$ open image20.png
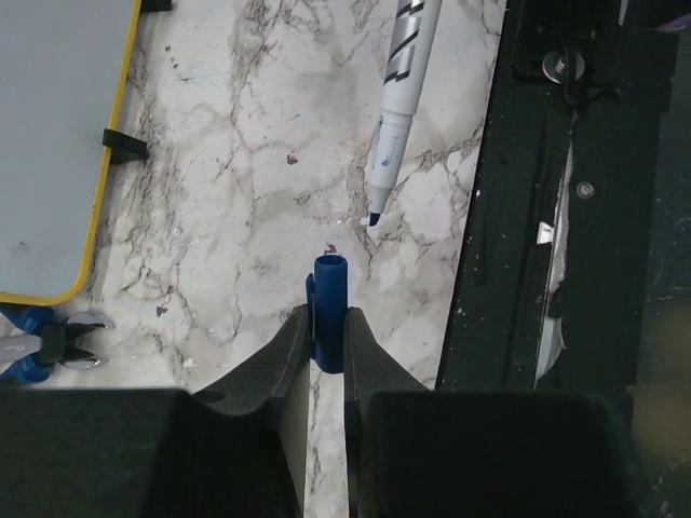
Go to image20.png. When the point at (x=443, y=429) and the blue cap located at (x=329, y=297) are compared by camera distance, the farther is the blue cap located at (x=329, y=297).
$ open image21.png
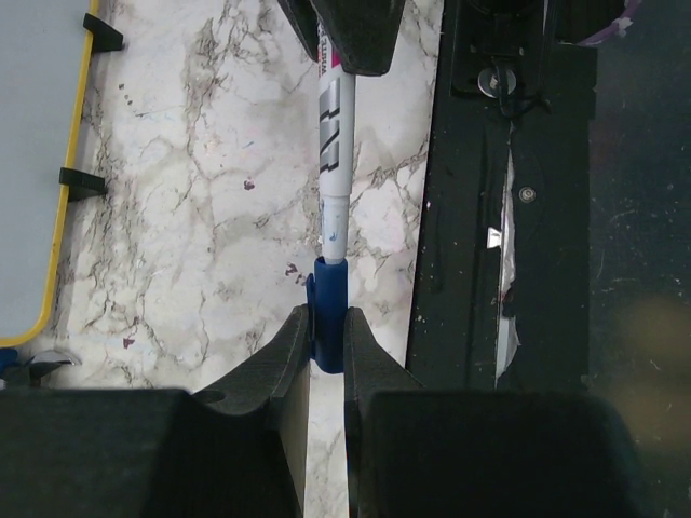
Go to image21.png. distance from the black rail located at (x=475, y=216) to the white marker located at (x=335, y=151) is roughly 22.8 cm
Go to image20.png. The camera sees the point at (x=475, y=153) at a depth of 31.6 cm.
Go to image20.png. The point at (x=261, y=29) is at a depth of 35.5 cm.
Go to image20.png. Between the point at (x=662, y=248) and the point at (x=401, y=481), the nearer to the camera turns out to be the point at (x=401, y=481).
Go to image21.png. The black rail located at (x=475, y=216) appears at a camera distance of 32.3 cm.
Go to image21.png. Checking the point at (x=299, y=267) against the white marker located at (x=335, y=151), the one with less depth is the white marker located at (x=335, y=151).
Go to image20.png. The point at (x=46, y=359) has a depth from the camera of 29.7 cm.
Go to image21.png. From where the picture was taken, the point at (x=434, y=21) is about 36.3 cm away.
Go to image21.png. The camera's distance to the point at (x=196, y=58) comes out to 37.2 cm.
